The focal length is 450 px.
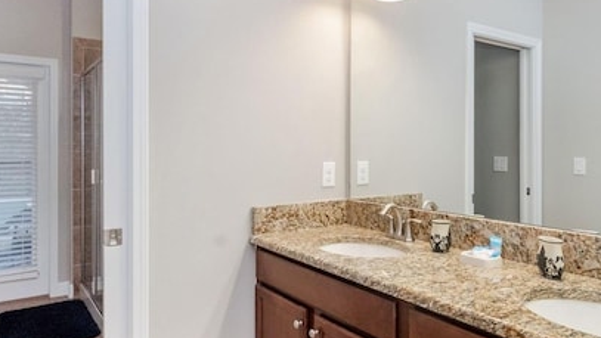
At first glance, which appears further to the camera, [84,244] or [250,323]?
[84,244]

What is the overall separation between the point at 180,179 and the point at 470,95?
123 cm

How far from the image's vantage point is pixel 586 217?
1.39 m

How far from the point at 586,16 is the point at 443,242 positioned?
35.7 inches

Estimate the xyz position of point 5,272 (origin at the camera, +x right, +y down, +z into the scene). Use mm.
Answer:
(-2477, 872, 3954)

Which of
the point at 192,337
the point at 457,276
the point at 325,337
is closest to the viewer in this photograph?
the point at 457,276

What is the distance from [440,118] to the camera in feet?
6.52

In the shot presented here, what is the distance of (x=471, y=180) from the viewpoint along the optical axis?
1818 millimetres

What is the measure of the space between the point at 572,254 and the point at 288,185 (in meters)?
1.17

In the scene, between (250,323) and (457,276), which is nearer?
(457,276)

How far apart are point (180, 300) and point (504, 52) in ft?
5.20

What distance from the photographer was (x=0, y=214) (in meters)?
3.95

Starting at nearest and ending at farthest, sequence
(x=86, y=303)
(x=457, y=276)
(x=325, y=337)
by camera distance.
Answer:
1. (x=457, y=276)
2. (x=325, y=337)
3. (x=86, y=303)

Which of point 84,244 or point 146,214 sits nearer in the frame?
point 146,214

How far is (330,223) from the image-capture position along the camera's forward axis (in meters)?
2.22

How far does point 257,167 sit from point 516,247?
1.08 metres

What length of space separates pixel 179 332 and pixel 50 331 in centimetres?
194

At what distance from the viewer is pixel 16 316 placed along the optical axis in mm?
3568

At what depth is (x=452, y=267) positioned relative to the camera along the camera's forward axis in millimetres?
1436

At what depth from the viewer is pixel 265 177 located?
203cm

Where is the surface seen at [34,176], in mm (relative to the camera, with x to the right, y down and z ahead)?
(-2282, 66, 4045)

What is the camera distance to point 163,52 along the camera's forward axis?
1.79 metres

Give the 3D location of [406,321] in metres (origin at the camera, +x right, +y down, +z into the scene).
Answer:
(0.30, 0.42, 1.25)
